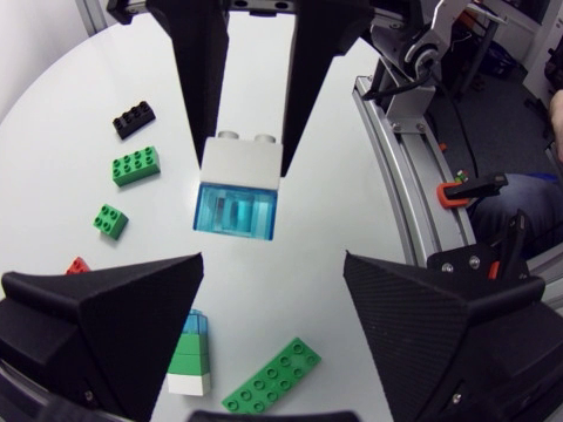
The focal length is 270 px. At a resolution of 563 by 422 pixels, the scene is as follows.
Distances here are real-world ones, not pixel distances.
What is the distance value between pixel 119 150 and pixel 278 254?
272 mm

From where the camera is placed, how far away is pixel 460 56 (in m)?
1.166

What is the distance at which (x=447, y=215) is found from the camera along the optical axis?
249 mm

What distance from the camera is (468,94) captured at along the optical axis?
1507mm

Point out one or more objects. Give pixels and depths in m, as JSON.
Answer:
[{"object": "blue brick", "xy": [237, 211], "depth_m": 0.101}]

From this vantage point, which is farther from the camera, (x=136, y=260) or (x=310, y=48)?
(x=136, y=260)

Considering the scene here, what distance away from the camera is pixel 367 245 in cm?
27.6

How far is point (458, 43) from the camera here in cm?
105.9

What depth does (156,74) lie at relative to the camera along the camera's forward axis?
0.406 meters

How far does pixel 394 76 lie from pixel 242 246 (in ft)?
0.851

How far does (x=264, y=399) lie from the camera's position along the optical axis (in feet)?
0.628

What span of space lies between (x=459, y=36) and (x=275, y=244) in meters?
1.553

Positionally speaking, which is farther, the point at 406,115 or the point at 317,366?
the point at 406,115

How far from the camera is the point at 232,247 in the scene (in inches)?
10.74

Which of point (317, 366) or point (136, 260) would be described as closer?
point (317, 366)

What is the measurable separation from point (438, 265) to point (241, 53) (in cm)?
46.3

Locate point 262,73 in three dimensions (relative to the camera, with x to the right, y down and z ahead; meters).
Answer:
(-0.031, -0.228, 0.401)

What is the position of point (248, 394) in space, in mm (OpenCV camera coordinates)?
(-27, 162, 193)
